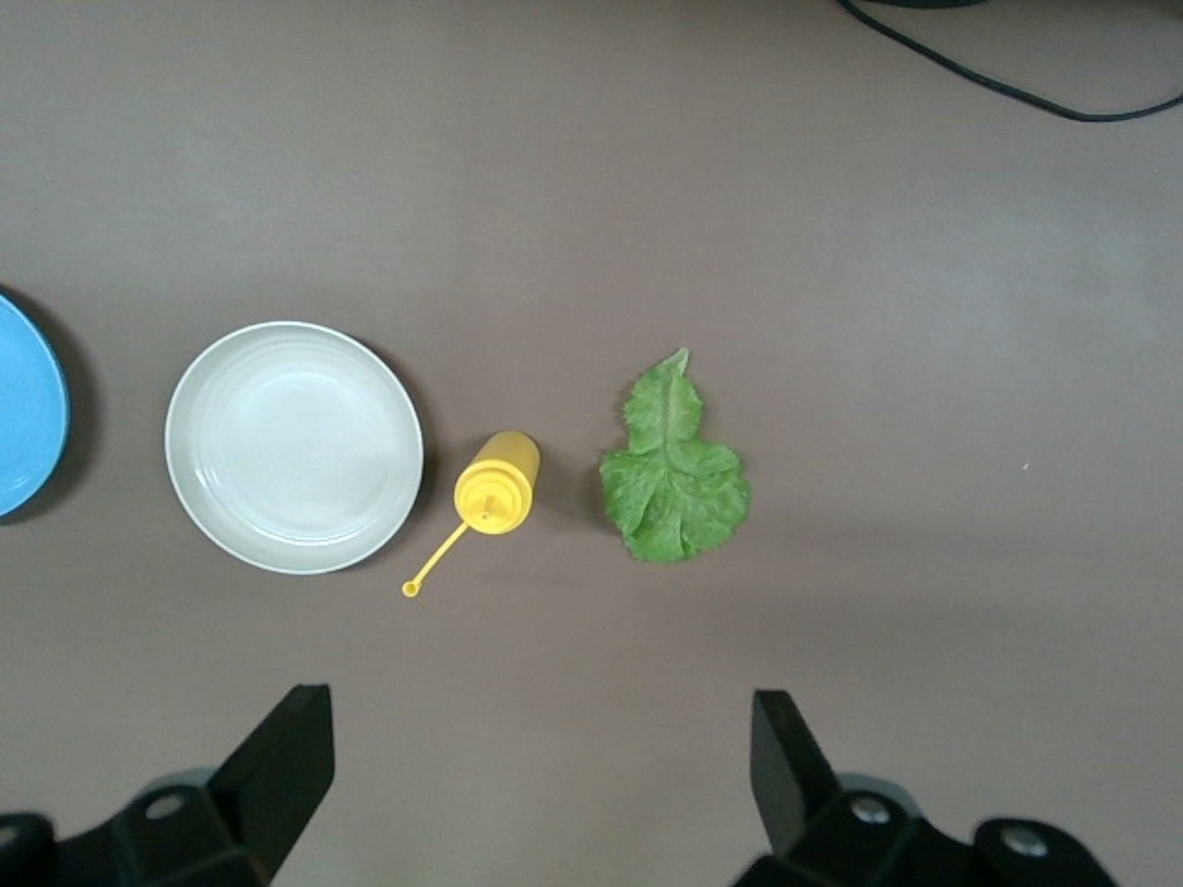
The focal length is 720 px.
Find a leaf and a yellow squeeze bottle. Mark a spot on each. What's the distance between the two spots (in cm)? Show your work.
Leaf: pixel (675, 488), depth ≈ 57.1 cm
Yellow squeeze bottle: pixel (494, 488), depth ≈ 43.1 cm
Difference across the image ≈ 12.5 cm
Depth difference = 57.1 − 43.1 = 14.0 cm
Total distance = √(difference across the image² + depth difference²) = √(12.5² + 14.0²) = 18.8 cm
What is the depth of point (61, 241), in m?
0.55
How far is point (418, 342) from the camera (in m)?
0.56
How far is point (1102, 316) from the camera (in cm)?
56.9
